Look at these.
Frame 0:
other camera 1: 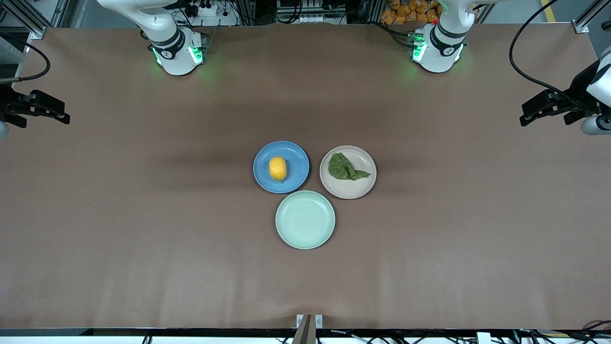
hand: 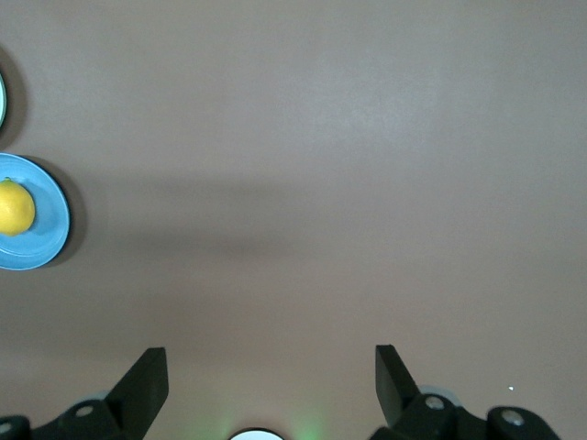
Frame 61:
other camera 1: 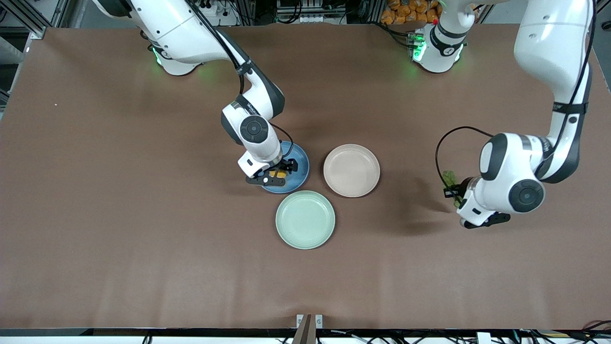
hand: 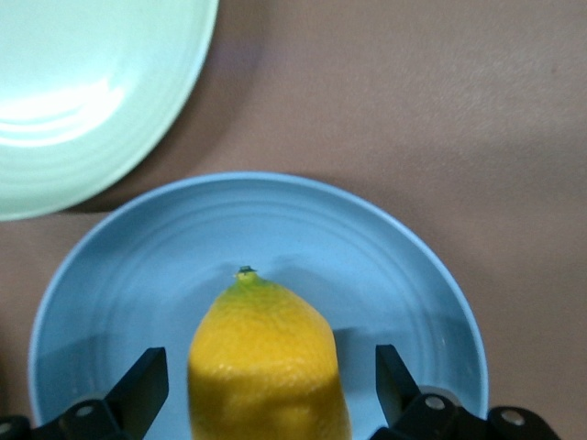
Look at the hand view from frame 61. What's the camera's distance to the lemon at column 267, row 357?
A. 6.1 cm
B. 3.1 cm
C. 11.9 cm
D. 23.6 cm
C
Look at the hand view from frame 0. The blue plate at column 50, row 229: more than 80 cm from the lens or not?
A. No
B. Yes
A
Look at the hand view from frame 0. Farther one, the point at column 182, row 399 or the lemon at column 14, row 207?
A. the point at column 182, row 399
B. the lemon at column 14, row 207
A
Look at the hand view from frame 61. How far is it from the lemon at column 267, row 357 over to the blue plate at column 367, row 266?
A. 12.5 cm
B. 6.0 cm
B
